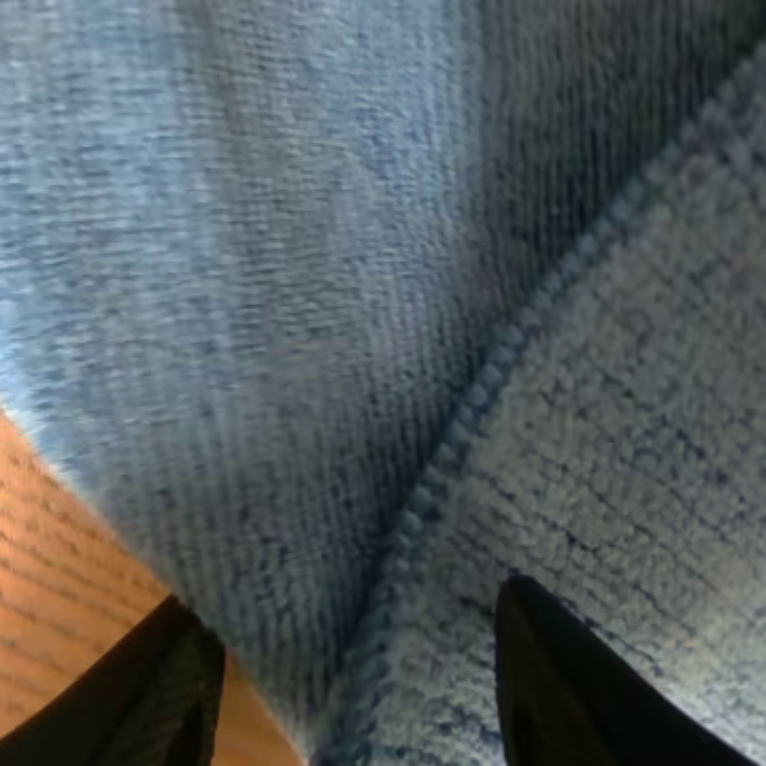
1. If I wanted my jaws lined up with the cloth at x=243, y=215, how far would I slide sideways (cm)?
1.2 to the left
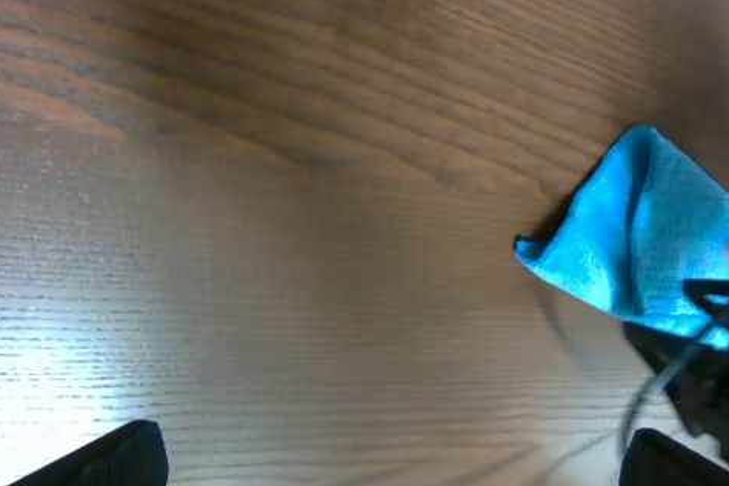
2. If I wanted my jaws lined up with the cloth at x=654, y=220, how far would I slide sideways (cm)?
19.3 to the right
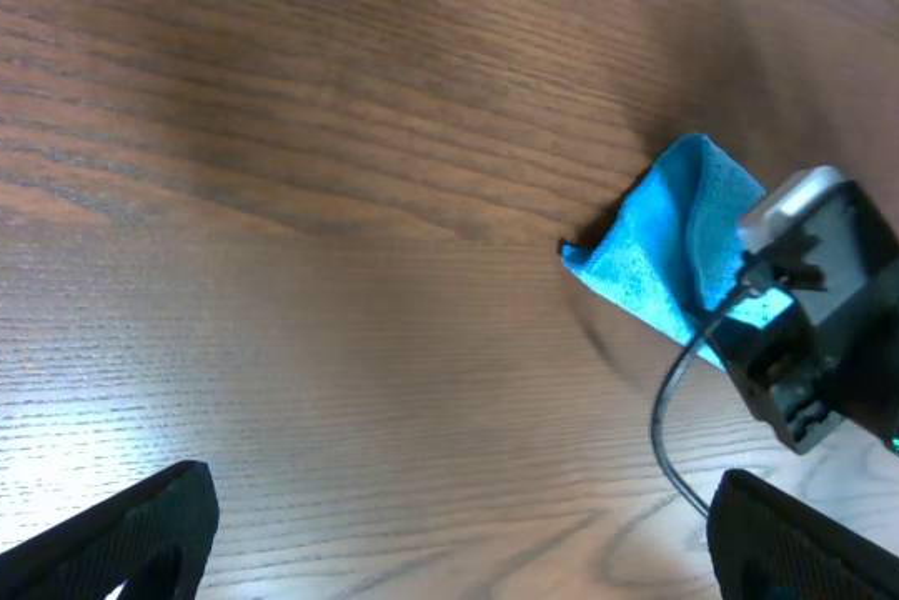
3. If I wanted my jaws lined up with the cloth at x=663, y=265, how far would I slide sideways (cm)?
12.7 to the right
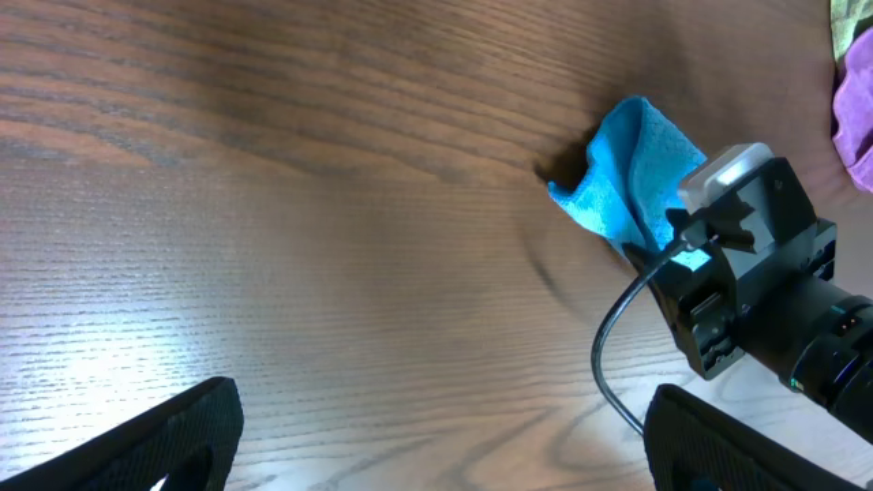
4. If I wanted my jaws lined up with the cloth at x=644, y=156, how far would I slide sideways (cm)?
15.9 to the right
